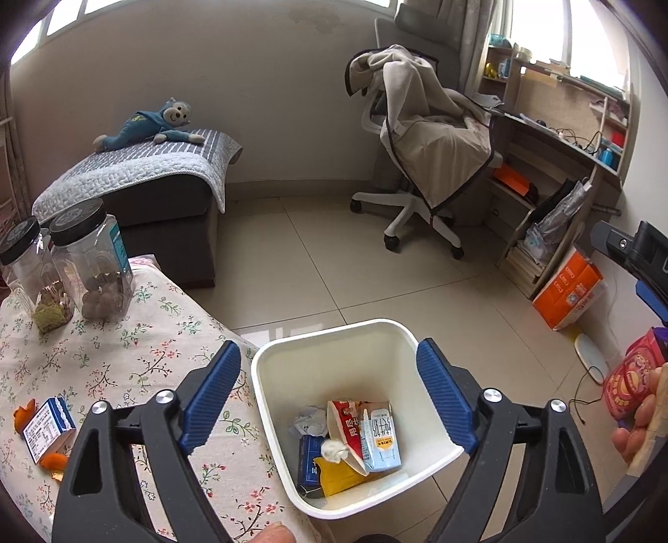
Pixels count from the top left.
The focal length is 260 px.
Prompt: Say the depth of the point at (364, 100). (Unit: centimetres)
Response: ~102.5 centimetres

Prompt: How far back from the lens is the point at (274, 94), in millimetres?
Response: ~891 millimetres

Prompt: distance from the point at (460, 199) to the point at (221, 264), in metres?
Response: ~1.207 metres

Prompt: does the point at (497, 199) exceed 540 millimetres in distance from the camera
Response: yes

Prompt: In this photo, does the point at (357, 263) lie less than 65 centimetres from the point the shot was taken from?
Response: no

